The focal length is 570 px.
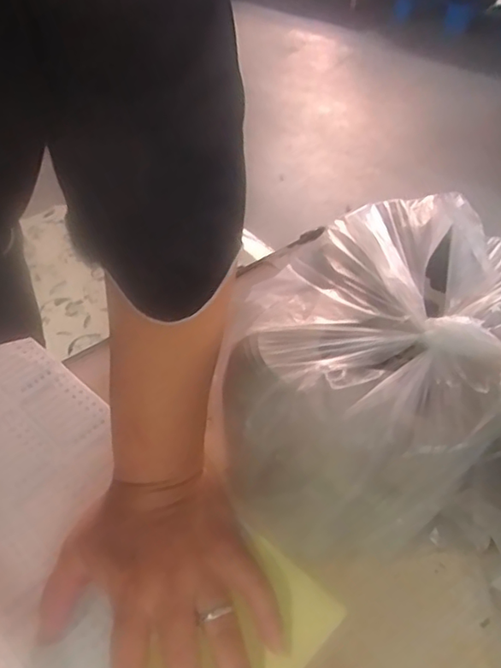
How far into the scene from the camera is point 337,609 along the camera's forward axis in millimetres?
324

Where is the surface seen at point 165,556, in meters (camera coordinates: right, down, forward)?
(-0.048, 0.126, 0.313)

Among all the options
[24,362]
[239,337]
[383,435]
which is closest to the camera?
[383,435]

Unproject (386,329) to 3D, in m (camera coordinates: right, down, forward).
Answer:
(0.071, -0.002, 0.301)

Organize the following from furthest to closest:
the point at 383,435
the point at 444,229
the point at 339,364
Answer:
1. the point at 444,229
2. the point at 339,364
3. the point at 383,435

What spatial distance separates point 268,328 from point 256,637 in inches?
6.67

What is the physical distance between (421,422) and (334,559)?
0.125 metres

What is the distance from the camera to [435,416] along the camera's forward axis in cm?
26.8

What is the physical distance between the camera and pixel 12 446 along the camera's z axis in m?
0.409

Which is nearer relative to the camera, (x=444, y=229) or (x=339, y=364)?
(x=339, y=364)

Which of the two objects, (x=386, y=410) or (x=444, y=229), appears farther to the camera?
(x=444, y=229)

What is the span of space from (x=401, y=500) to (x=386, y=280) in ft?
0.389

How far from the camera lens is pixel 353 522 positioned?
1.005 feet

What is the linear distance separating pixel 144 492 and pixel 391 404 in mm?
157

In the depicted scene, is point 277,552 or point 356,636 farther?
point 277,552

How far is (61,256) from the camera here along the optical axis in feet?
1.416

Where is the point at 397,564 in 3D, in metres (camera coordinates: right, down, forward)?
(0.089, 0.140, 0.343)

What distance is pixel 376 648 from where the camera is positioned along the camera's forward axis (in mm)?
310

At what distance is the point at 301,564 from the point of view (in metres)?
0.344

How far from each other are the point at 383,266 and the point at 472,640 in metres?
0.213

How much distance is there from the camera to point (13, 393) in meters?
0.443

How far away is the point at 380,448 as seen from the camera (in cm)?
26.1

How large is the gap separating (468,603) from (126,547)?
198mm
